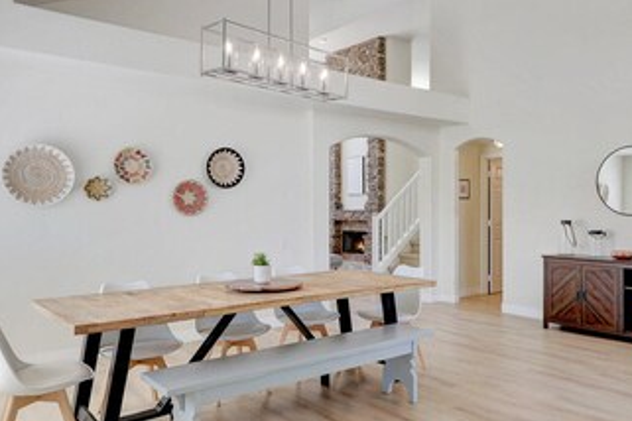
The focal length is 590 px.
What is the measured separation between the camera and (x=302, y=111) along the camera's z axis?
21.2 ft

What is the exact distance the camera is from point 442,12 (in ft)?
26.1

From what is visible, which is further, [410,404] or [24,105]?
[24,105]

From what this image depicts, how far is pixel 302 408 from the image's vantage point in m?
3.90

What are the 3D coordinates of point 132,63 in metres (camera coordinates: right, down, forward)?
(-1.41, -1.15, 4.78)

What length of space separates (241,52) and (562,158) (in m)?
3.64

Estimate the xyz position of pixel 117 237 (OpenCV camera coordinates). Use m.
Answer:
(-1.71, 0.23, 5.35)

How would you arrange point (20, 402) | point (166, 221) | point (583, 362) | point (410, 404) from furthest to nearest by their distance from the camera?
point (166, 221)
point (583, 362)
point (410, 404)
point (20, 402)

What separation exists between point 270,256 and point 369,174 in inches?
195

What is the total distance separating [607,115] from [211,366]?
4.83 metres

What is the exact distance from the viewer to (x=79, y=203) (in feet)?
17.0

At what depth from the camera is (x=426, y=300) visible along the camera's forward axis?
25.7 feet

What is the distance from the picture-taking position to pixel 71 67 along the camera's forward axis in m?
4.80

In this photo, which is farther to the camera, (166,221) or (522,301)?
(522,301)

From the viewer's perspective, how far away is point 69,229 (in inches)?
202

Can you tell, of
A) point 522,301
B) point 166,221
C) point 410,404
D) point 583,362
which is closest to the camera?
point 410,404

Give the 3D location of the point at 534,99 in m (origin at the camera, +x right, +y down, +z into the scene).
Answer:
(2.57, -1.30, 6.66)

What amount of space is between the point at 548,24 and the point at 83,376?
5.90 m

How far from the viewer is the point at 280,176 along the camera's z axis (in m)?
6.35

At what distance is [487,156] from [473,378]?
4602 mm

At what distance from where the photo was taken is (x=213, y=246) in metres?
5.90

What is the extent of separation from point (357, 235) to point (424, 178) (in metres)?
3.44

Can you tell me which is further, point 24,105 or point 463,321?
point 463,321
